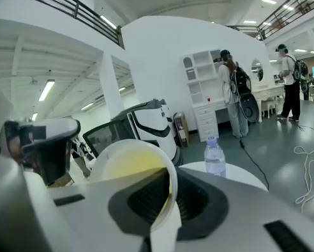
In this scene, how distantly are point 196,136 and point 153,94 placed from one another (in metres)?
1.483

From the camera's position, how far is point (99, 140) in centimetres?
94.2

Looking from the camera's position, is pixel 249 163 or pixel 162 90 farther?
pixel 162 90

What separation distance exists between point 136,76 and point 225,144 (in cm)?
254.7

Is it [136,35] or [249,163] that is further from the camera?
[136,35]

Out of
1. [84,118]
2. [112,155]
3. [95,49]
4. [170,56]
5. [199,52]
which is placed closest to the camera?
[112,155]

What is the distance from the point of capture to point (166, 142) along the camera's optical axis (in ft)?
4.050

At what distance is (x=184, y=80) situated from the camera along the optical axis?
204.0 cm

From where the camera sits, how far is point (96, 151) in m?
0.868

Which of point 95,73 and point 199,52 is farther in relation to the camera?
point 95,73

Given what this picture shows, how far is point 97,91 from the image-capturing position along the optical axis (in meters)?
4.115

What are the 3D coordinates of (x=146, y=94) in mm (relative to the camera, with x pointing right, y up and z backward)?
(-282, 806, -2394)

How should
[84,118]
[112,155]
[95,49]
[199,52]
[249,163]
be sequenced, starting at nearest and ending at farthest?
1. [112,155]
2. [249,163]
3. [95,49]
4. [199,52]
5. [84,118]

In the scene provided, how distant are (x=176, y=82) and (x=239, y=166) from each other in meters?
2.069

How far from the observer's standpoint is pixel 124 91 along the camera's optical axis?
4792 millimetres

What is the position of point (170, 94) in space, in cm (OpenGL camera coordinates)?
(32.2, 76.6, -222.5)

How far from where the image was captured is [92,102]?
15.764ft

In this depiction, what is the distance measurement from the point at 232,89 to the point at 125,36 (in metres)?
3.051

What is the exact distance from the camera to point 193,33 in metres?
1.621

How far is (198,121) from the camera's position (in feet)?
5.705

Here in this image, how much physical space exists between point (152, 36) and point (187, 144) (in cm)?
277.4

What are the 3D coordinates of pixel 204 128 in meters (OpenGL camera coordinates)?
(0.917, -0.053, -1.743)

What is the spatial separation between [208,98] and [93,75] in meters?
3.312
